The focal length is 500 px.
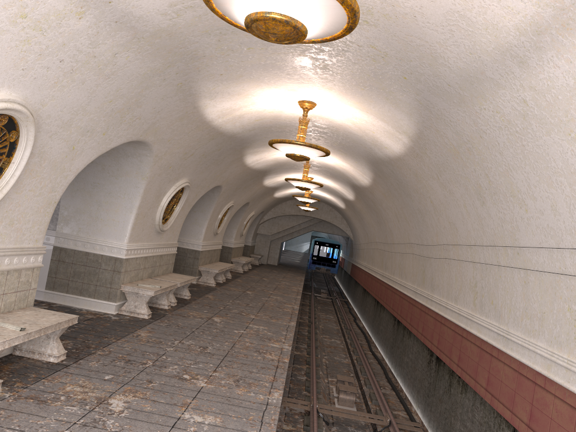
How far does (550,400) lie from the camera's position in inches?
182

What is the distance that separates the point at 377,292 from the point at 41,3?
46.8ft

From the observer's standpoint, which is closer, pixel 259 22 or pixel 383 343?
pixel 259 22

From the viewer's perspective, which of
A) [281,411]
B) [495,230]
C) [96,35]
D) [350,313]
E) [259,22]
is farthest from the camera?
[350,313]

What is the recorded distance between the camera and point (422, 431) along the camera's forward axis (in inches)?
324

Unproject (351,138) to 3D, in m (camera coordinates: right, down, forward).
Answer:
(1.21, -1.48, 9.54)

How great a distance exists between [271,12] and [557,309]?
3.78m

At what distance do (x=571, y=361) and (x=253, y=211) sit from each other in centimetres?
1841

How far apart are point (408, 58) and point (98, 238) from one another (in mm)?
6186

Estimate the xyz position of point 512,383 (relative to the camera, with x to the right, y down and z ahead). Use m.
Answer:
(2.45, 1.83, 5.46)

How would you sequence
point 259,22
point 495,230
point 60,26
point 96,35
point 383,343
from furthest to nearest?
point 383,343 → point 495,230 → point 96,35 → point 60,26 → point 259,22

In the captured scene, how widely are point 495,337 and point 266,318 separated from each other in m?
5.75

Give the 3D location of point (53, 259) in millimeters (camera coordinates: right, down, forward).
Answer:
(-4109, 765, 8748)

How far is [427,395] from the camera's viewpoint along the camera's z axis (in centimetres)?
899

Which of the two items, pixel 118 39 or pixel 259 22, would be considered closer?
pixel 259 22

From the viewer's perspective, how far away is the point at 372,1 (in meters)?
4.27

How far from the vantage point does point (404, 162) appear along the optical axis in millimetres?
8504

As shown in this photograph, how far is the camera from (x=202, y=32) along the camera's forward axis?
204 inches

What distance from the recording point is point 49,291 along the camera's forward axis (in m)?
8.71

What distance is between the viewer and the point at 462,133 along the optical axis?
5.59m

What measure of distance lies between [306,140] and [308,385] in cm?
515

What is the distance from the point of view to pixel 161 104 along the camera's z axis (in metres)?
6.59
